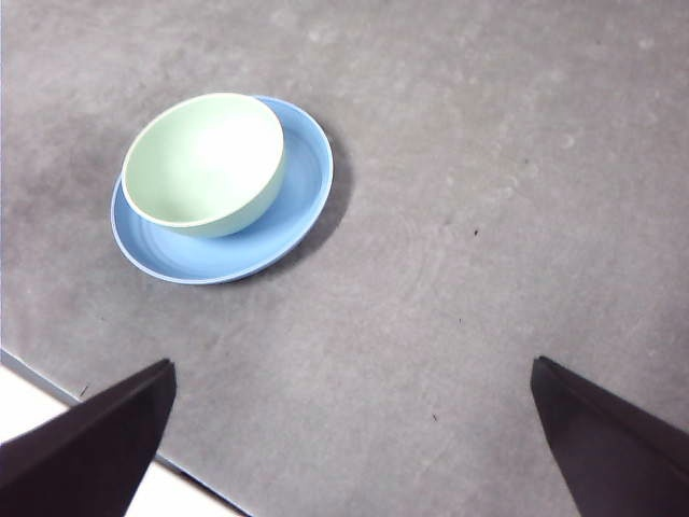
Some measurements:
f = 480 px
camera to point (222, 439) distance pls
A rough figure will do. 13 in
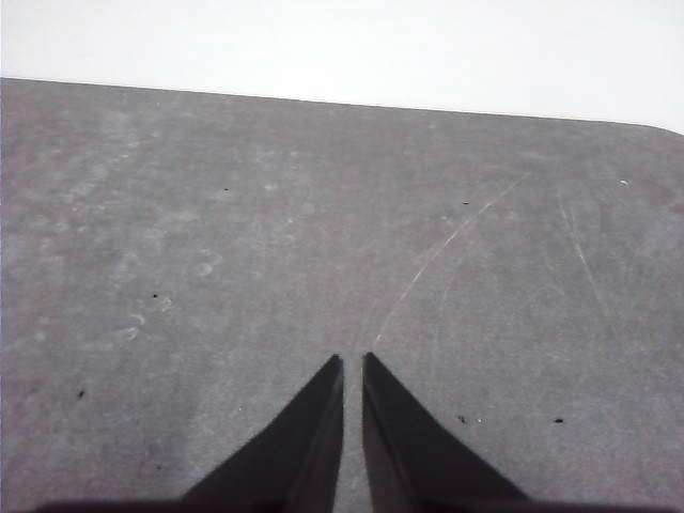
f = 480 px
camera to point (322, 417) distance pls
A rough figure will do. 3 in
